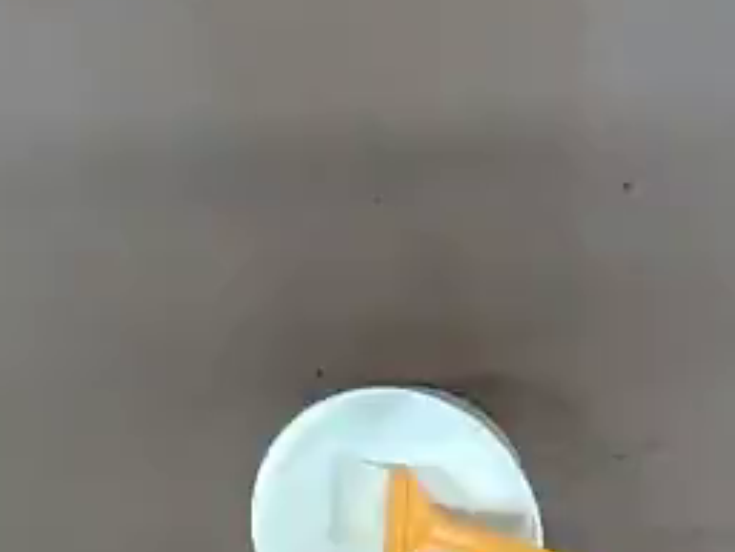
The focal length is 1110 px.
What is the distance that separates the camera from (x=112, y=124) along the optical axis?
497 millimetres

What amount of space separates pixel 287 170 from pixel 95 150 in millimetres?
92

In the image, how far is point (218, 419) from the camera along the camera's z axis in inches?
19.95

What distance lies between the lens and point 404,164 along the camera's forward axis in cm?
46.3

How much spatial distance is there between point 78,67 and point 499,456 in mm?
252

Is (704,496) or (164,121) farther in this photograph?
(164,121)

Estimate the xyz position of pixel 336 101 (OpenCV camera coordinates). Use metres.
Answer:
(-0.013, -0.074, 0.467)

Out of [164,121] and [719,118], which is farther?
[164,121]

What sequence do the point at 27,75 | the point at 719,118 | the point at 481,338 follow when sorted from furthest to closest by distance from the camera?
the point at 27,75, the point at 481,338, the point at 719,118

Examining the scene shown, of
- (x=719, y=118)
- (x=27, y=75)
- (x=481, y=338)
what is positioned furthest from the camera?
(x=27, y=75)

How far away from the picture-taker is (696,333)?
44.2 centimetres

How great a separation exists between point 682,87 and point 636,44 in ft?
0.081

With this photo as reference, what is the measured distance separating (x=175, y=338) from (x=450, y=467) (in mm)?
138

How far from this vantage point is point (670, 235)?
43.8 cm

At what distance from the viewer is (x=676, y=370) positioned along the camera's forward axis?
17.59 inches

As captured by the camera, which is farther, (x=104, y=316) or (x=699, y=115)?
(x=104, y=316)

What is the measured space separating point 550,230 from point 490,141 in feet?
0.144

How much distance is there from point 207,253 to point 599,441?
0.615ft

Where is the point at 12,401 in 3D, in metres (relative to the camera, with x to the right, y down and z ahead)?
(-0.168, 0.059, 0.535)

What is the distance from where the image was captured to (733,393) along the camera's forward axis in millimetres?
442

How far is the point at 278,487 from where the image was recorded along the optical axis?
18.19 inches

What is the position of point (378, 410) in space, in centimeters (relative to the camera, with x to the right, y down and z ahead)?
(0.5, 5.3, 44.9)

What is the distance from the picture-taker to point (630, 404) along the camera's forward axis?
45.4 centimetres
